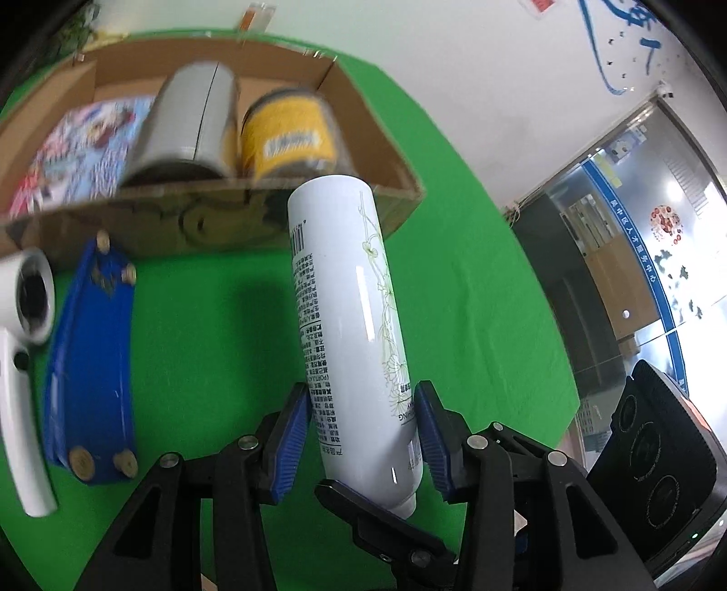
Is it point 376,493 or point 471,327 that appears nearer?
point 376,493

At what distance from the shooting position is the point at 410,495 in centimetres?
10.2

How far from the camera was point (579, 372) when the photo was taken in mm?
2014

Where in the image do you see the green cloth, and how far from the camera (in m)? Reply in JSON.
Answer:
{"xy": [204, 341], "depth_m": 0.156}

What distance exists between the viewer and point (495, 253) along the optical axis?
0.430 m

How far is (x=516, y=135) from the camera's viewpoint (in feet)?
4.403

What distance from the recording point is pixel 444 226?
14.26 inches

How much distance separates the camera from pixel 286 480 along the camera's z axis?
7.2cm

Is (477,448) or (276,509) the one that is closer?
(477,448)

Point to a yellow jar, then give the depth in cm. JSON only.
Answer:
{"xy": [286, 132], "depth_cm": 15.6}

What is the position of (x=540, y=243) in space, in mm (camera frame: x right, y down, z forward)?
(1687, -688, 2217)

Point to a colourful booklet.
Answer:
(77, 154)

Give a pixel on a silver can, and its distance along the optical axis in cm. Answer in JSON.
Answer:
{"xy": [191, 122], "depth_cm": 11.6}

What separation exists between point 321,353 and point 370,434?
37 millimetres

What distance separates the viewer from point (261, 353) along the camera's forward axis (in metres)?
0.174

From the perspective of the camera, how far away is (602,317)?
1.794 metres

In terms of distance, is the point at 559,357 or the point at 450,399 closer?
the point at 450,399

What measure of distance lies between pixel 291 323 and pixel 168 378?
9.3cm

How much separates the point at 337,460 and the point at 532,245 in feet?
9.266

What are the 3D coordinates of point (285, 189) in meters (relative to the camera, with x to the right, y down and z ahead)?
(-0.043, -0.070, 0.140)

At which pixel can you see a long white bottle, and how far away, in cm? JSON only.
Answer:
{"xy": [350, 328], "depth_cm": 10.6}

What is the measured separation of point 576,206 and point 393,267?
2.633 m

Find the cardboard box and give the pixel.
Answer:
[181, 218]
